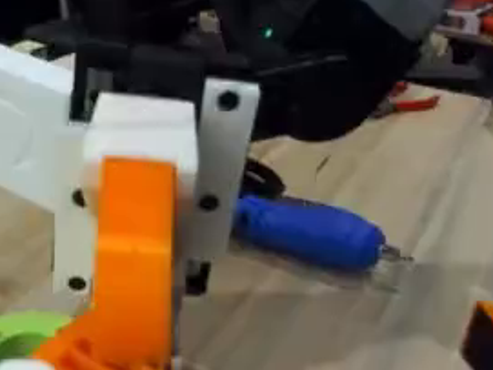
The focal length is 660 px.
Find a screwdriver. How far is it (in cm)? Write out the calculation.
Pixel: (310, 230)
Edge pixels: (315, 265), (328, 206)
Apparent size = √((328 − 315)² + (265 − 206)²) = 60 px
True size ≈ 4.6 cm
Depth = focal length × true size ÷ apparent size = 660 × 4.6 ÷ 60 = 50.6 cm
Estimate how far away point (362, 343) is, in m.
0.448
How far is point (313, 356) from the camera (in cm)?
43.5
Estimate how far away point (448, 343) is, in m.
0.453
